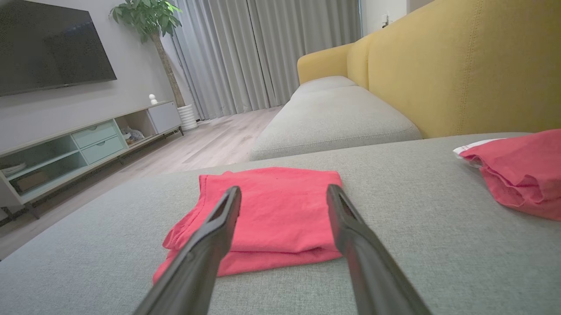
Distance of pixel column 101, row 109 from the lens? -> The camera is 227.5cm from pixel column 101, row 109.
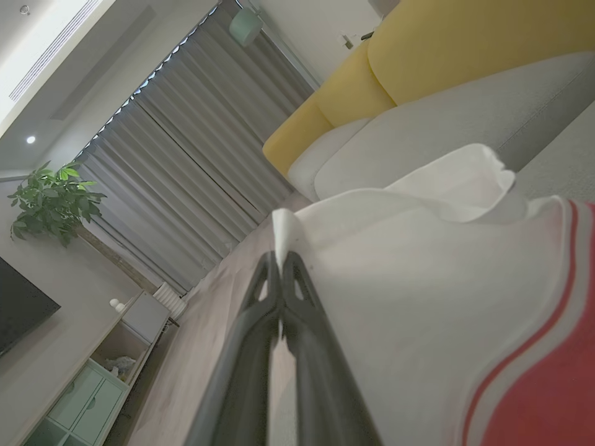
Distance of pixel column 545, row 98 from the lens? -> The camera is 59.4cm from pixel column 545, row 98.
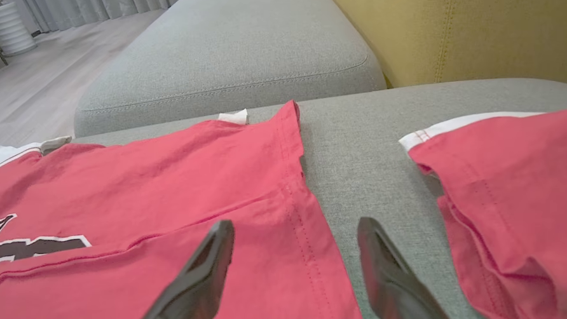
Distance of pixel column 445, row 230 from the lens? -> The camera is 16.8cm from pixel column 445, row 230.
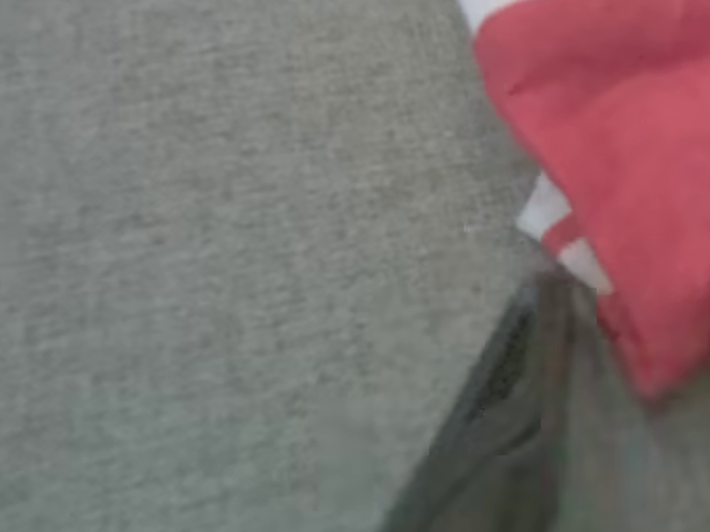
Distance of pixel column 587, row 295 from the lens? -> The camera is 10.2cm from pixel column 587, row 295.
